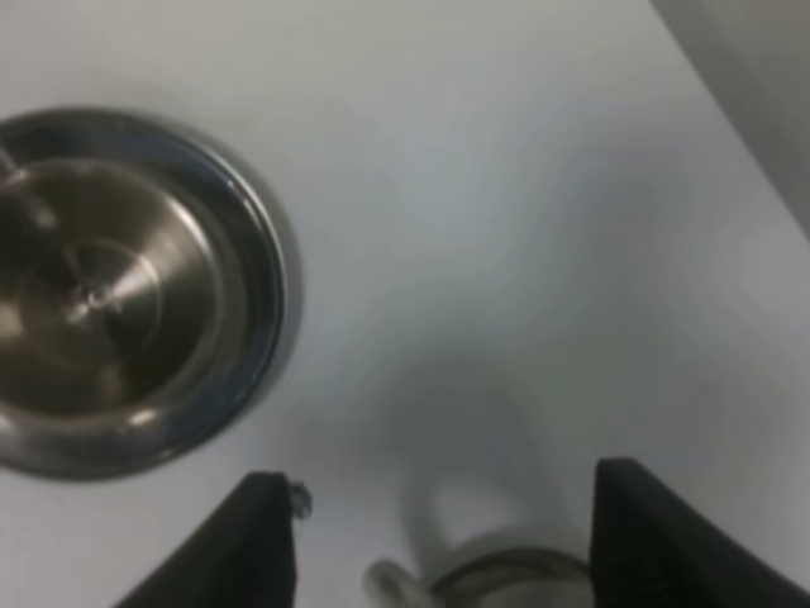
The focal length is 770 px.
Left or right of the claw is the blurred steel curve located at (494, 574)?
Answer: right
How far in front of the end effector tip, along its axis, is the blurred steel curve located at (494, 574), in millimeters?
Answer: ~81 millimeters
